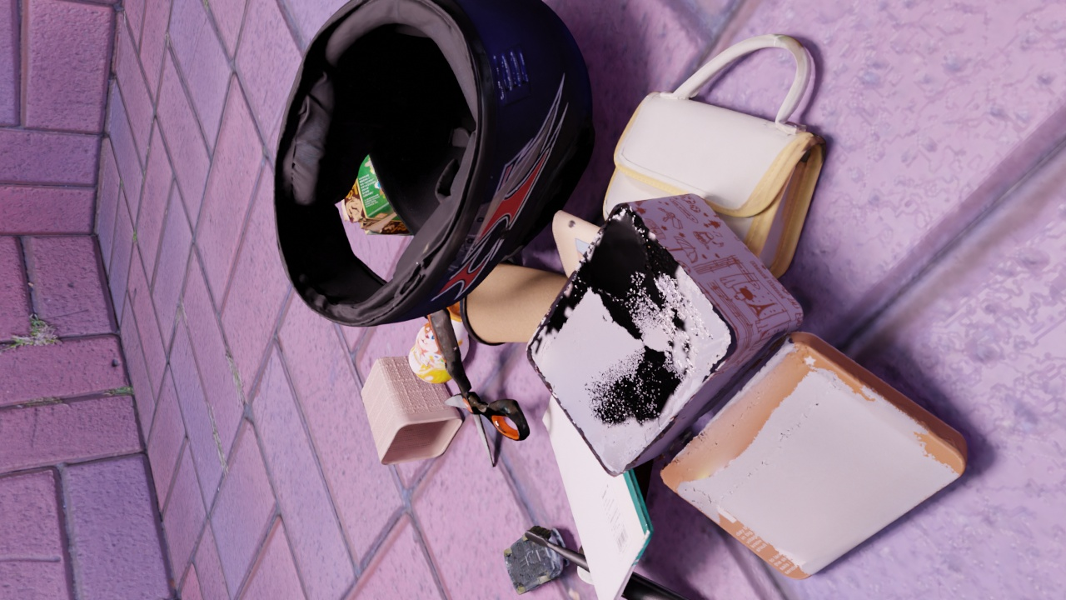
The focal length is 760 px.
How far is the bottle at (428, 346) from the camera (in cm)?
91.1
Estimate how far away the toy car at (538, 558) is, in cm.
82.1
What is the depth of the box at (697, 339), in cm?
53.4
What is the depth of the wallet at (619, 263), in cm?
64.8
